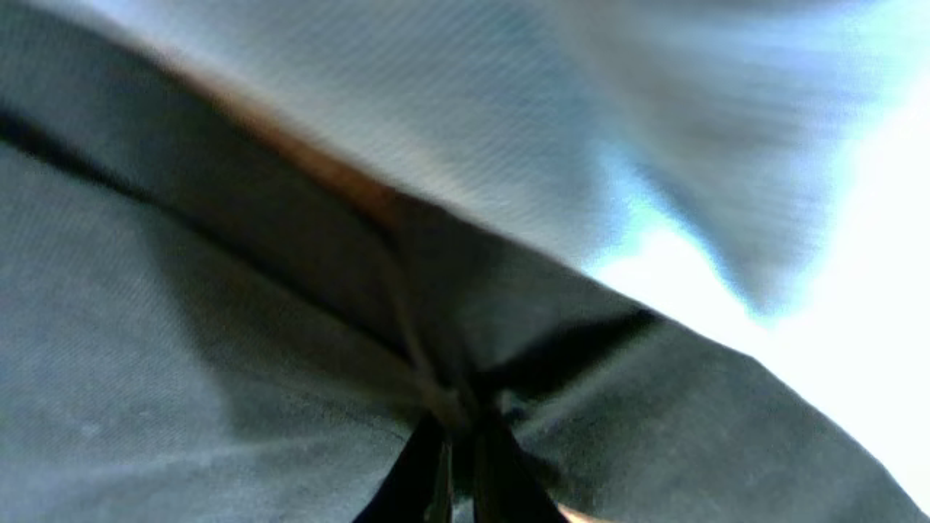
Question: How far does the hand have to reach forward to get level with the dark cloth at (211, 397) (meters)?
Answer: 0.006 meters along the approach axis.

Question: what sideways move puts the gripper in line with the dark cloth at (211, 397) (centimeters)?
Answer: From here, 5.3 centimeters left.

